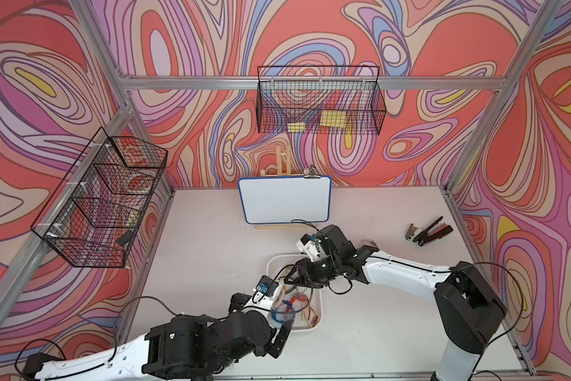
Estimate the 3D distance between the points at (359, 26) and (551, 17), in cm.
48.7
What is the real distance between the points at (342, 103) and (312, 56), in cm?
18.2
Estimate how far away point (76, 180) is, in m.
0.724
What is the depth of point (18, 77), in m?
0.593
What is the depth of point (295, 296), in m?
0.904
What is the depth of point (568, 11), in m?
0.725
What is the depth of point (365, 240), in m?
1.049
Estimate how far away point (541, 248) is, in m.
0.793
